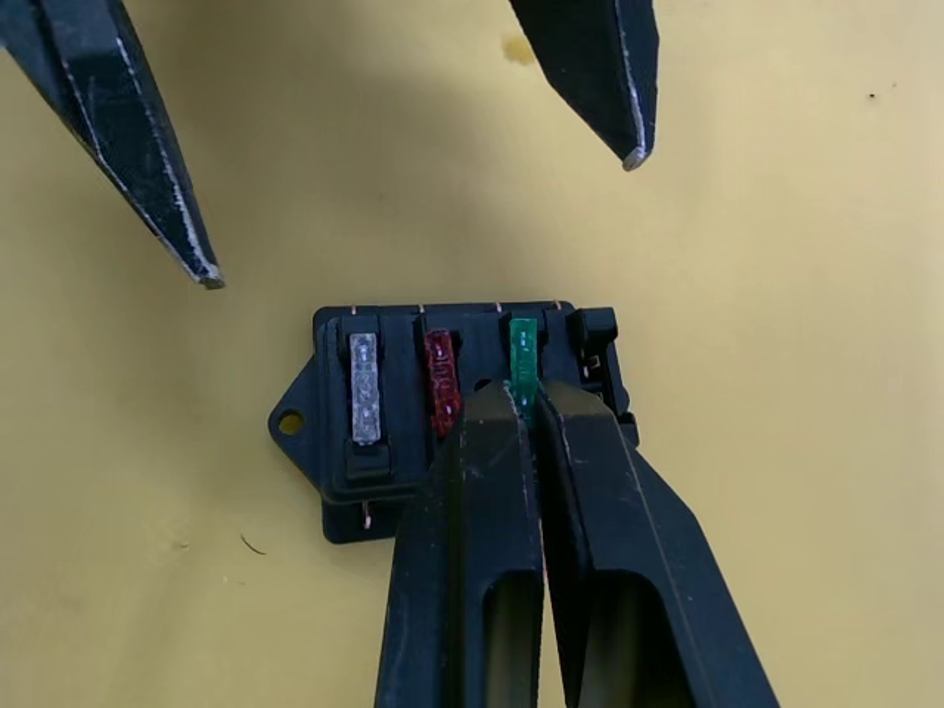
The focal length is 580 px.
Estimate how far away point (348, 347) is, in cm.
12.4
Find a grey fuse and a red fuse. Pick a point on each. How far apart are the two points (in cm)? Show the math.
Grey fuse: pixel (363, 388), depth ~ 12.1 cm
Red fuse: pixel (438, 382), depth ~ 12.6 cm
Offset in the image plane ~ 1.5 cm
Depth offset = 12.6 - 12.1 = 0.5 cm
Straight-line distance = sqrt(offset in the image plane**2 + depth offset**2) = sqrt(1.5**2 + 0.5**2) = 1.6 cm
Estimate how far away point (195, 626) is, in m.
0.113
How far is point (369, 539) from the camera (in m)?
0.122
